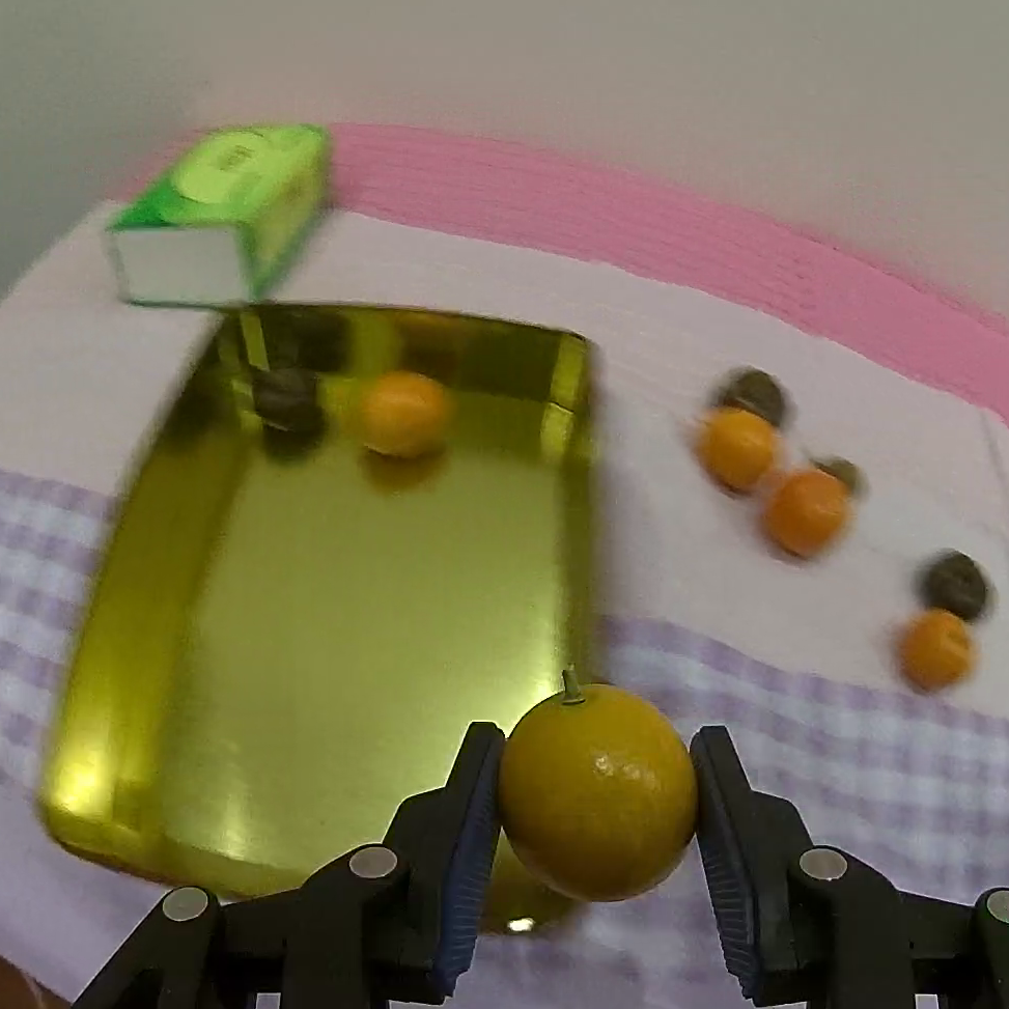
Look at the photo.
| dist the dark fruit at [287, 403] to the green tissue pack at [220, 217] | 12.3 centimeters |
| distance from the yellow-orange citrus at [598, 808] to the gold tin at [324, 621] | 17.3 centimeters |
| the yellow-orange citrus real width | 3.2 centimeters |
